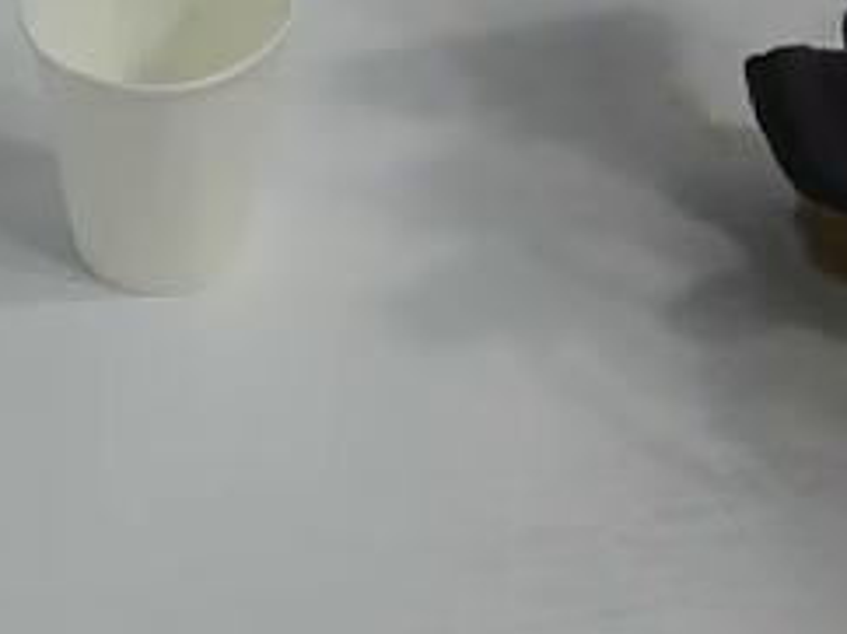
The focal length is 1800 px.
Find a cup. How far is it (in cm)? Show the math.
Pixel: (155, 15)
Edge pixels: (50, 103), (274, 103)
Size in the image = 274 − 50 = 224 px
Actual size ≈ 5.7 cm
Depth = focal length × actual size ÷ size in the image = 1800 × 5.7 ÷ 224 = 45.8 cm
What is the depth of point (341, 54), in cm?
57.3
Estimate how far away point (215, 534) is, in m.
0.46
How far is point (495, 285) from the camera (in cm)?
50.9
